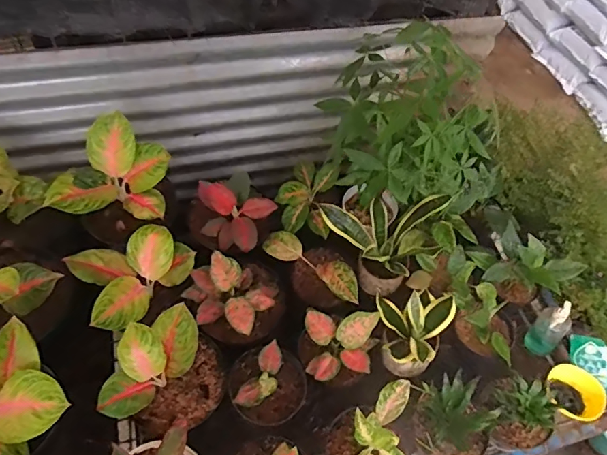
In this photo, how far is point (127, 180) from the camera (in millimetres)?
1268

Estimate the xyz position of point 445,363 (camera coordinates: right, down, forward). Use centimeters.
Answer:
(41.7, 39.8, 140.7)

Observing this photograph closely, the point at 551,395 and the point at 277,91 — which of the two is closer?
the point at 551,395

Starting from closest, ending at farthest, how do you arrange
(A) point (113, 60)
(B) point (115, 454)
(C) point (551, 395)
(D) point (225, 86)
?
1. (B) point (115, 454)
2. (C) point (551, 395)
3. (A) point (113, 60)
4. (D) point (225, 86)

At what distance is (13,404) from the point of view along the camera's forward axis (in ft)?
2.907

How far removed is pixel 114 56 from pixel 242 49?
316 millimetres

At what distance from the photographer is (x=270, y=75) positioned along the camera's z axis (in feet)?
4.412

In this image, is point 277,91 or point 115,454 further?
point 277,91

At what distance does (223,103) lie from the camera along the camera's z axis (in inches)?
54.68

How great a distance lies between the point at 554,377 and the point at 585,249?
0.412 metres

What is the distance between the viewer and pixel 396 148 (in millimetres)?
1016

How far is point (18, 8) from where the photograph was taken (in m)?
1.164

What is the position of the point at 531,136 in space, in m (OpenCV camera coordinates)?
(0.820, -0.328, 1.733)

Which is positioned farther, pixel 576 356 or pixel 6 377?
pixel 576 356

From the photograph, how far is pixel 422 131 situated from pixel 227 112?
63.2 cm

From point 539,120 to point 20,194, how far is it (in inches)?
64.95

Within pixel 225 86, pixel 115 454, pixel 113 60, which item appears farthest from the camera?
pixel 225 86

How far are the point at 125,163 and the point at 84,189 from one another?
0.419 feet

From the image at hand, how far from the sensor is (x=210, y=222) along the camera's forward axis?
4.314 feet

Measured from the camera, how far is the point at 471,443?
104.3cm

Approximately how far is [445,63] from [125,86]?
0.812 meters

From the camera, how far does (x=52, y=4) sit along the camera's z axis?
1134 mm

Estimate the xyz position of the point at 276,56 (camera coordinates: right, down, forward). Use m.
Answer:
(-0.072, -0.462, 1.295)
